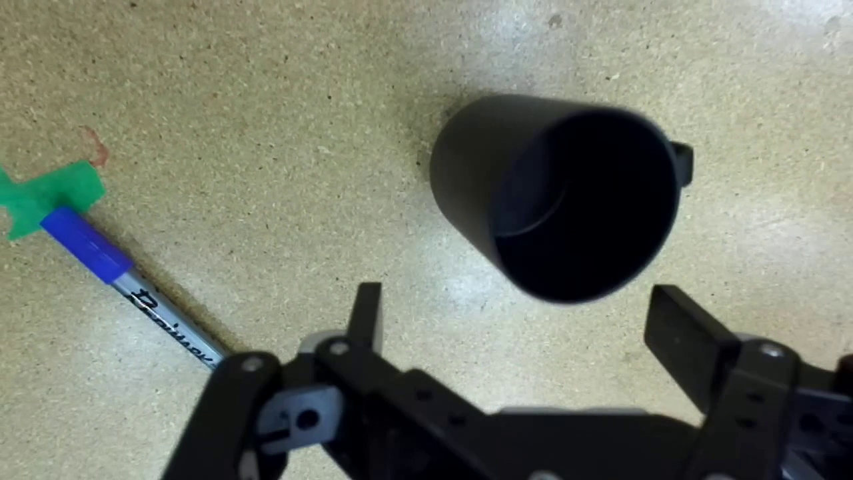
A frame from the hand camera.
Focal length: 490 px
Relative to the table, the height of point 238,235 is 0.0 inches.
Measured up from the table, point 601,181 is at 1.8 inches.
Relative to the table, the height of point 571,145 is 0.7 inches.
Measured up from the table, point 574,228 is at 1.6 inches.
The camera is 10.7 inches above the table.
